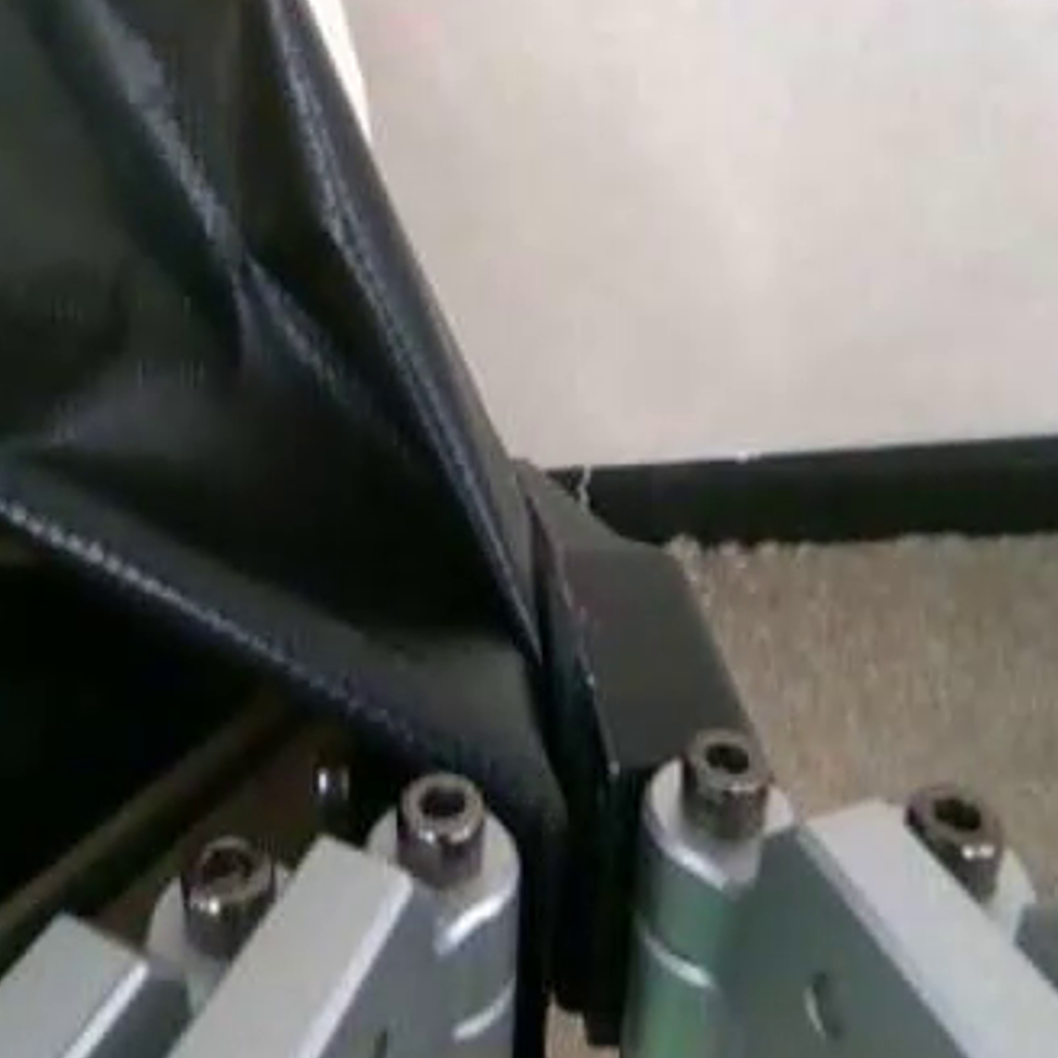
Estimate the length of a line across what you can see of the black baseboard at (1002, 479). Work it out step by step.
Real size ≈ 4.2 cm
Endpoints: (1000, 439), (1006, 532)
Size in the image = √((1006 - 1000)² + (532 - 439)²) = 93 px
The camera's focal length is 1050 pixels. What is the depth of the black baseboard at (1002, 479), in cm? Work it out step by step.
Distance = focal length × real size / size in the image = 1050 × 4.2 / 93 = 47.4 cm
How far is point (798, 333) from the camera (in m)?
0.456
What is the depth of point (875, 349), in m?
0.457
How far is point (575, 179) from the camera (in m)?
0.415
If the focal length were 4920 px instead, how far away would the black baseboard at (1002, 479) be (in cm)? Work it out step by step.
Distance = focal length × real size / size in the image = 4920 × 4.2 / 93 = 222.2 cm
